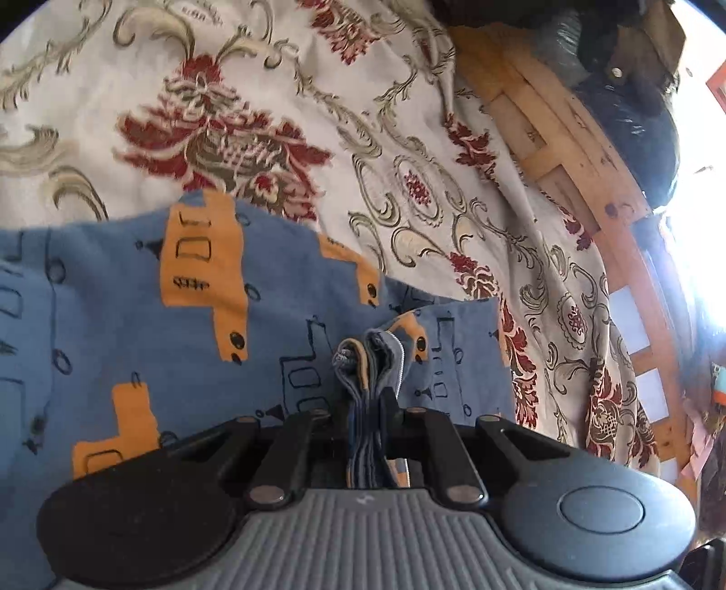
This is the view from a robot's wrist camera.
<question>From the camera's point of view, is point (605, 204) more than 90 centimetres away? Write 1 for yes and 0 for no.</question>
<answer>0</answer>
<question>the depth at point (352, 258)?</question>
<answer>20.7 centimetres</answer>
<question>Need depth of point (164, 435) from the camera.</question>
<answer>10.8 centimetres</answer>
<question>For this image, determine the depth of point (156, 271).</question>
<answer>12.3 centimetres</answer>
<question>Depth-wise, point (474, 277) or point (111, 133): which comes first?</question>
<answer>point (111, 133)</answer>
<question>Checking: how far is point (344, 252) from my camera right now?</question>
<answer>20.4 centimetres</answer>
<question>Let me check the distance from point (164, 435) to point (605, 204).</question>
<answer>70.2 centimetres</answer>
